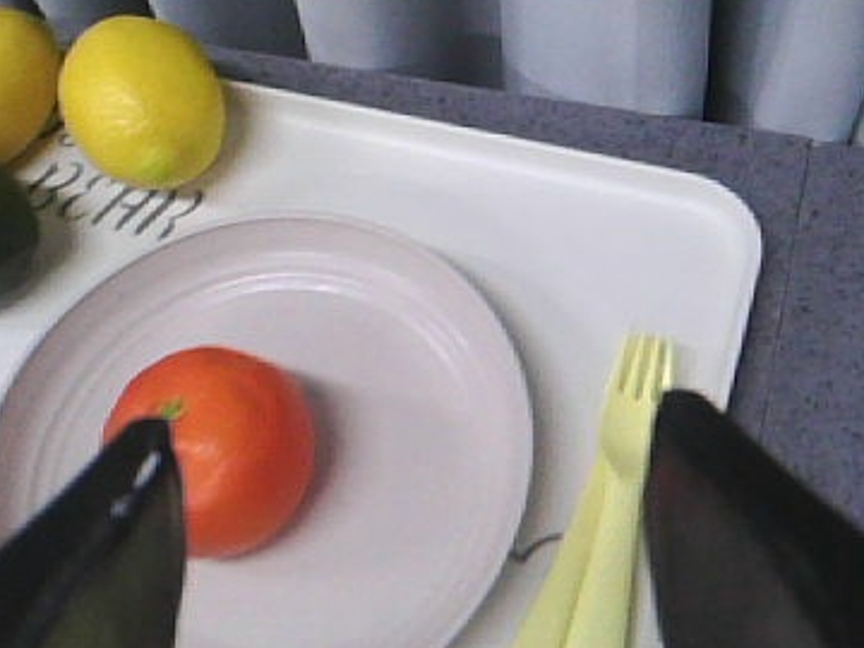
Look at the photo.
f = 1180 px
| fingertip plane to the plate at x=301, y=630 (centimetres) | 22 |
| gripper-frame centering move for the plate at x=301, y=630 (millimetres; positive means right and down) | -38, 209 |
